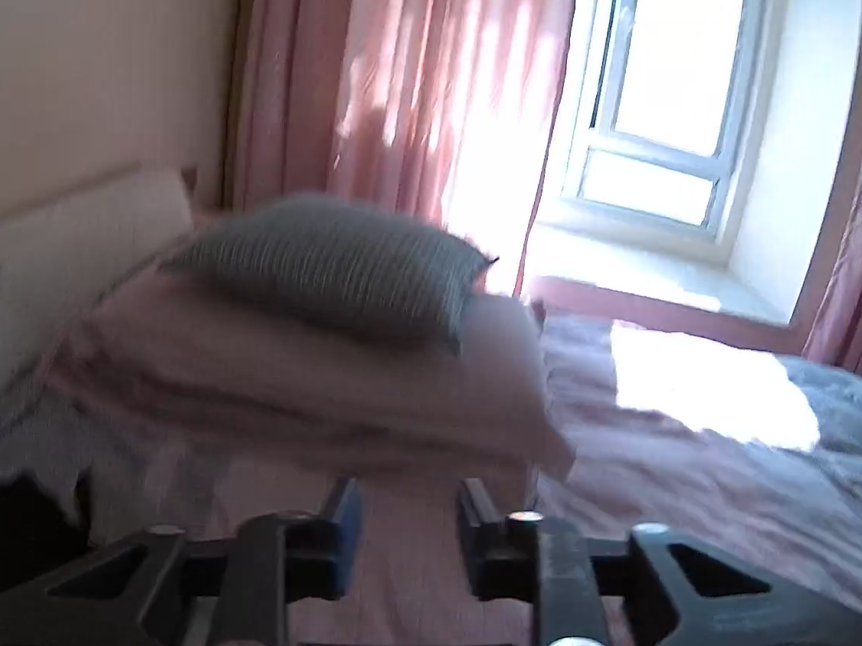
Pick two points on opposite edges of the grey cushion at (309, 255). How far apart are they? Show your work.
Actual size ≈ 36.8 cm
Edge pixels: (210, 227), (467, 300)
Size in pixels = sqrt((467 - 210)^2 + (300 - 227)^2) = 267 px
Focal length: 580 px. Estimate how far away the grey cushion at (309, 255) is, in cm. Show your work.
Distance = focal length * actual size / size in pixels = 580 * 36.8 / 267 = 79.9 cm
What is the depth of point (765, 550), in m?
0.714
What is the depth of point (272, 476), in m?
0.706
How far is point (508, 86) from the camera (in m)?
1.479
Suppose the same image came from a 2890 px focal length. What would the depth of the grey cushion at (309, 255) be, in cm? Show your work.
Distance = focal length * actual size / size in pixels = 2890 * 36.8 / 267 = 398.3 cm
